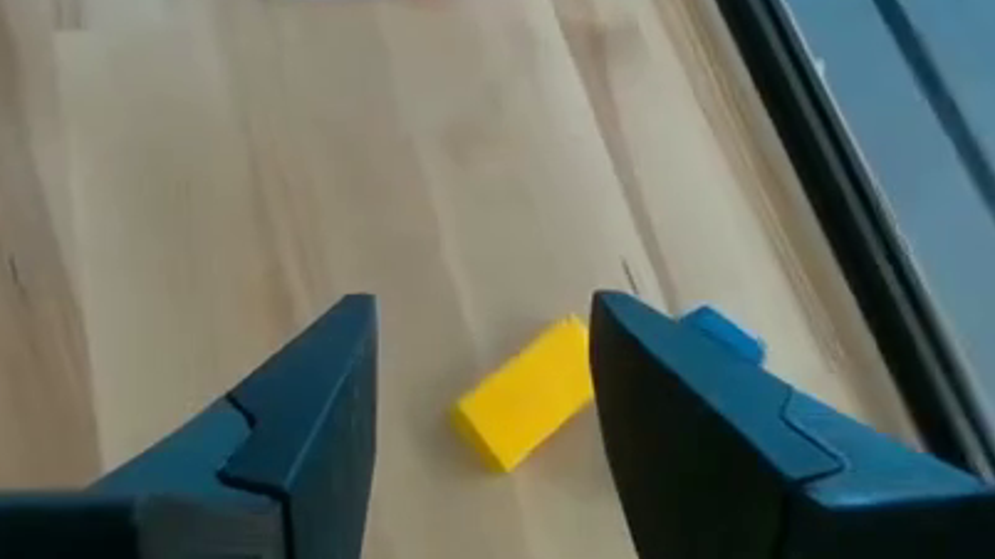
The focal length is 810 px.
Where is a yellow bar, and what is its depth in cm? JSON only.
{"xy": [525, 389], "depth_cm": 29.1}
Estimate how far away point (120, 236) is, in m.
0.29
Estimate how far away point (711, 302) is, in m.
0.34
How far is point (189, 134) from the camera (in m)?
0.32
